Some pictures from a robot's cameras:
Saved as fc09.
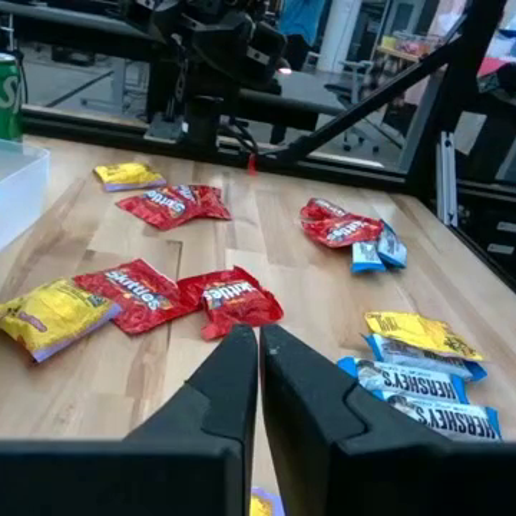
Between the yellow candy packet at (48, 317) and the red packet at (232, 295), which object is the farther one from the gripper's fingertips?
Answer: the red packet
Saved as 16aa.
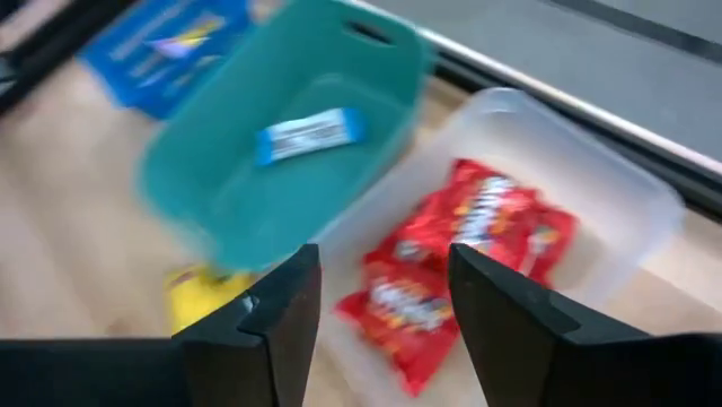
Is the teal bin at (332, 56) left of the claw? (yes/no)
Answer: yes
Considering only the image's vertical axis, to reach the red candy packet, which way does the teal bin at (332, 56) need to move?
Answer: down
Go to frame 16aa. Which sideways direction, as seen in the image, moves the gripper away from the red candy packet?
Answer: left
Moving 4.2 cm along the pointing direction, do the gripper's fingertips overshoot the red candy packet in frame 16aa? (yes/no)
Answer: no
